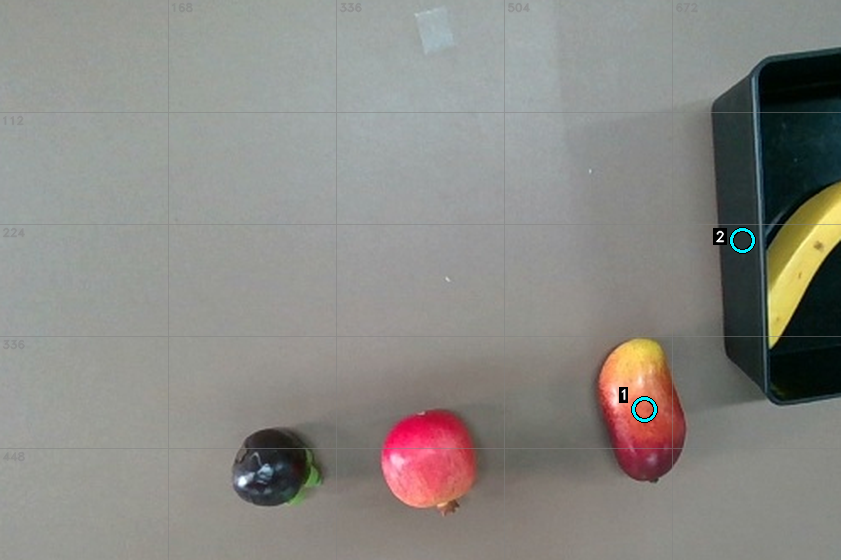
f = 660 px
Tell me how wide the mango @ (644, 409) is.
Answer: I'd say 6.3 cm.
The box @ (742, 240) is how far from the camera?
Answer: That's 48.6 cm.
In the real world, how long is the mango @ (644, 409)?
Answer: It's about 11.2 cm long.
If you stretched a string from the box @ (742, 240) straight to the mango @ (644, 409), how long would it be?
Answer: Roughly 14.9 cm.
